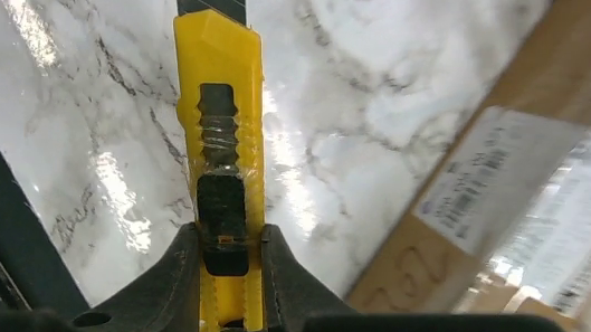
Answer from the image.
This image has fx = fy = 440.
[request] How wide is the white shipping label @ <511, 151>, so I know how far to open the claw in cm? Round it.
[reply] 7
